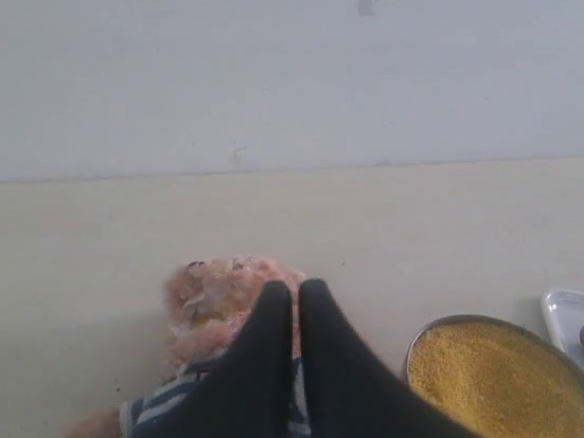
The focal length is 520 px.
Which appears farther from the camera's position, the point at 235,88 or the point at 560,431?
the point at 235,88

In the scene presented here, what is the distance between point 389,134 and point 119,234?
369 mm

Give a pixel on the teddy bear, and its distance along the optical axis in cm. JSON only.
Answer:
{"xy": [206, 300], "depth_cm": 38.6}

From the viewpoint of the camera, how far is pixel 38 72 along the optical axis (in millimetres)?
505

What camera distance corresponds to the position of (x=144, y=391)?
1.345ft

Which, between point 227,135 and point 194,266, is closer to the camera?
point 194,266

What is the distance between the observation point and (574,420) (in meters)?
0.396

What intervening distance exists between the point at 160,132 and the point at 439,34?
13.72 inches

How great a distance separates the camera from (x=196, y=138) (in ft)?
2.002

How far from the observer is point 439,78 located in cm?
65.3

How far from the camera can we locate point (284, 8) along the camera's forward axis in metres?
0.537

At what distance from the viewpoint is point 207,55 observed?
54.6 centimetres

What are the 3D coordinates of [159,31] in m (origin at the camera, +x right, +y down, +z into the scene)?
(-0.133, -0.188, 0.514)

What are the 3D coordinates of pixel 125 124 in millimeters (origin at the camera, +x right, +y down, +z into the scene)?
(-183, -105, 571)

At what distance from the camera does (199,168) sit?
2.103ft

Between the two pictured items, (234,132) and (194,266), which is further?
(234,132)

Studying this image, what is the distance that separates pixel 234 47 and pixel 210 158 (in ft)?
0.475

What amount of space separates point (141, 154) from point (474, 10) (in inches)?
16.67
